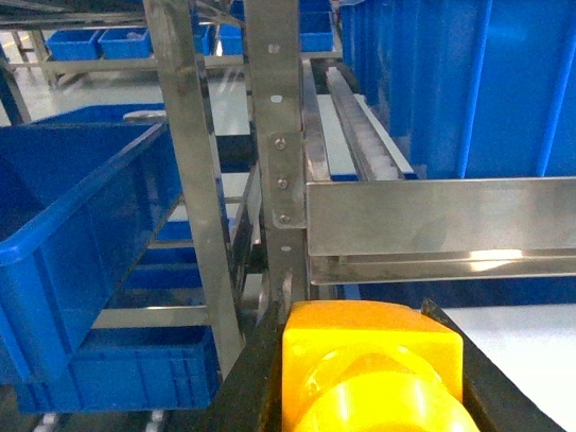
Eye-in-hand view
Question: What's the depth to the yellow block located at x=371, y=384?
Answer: 63 mm.

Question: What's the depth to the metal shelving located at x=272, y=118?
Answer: 441 mm.

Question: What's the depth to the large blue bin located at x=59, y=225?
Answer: 448 mm.

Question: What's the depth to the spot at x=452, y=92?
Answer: 317 mm.

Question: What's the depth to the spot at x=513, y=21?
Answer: 289 mm.

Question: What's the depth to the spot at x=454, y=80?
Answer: 313 mm.

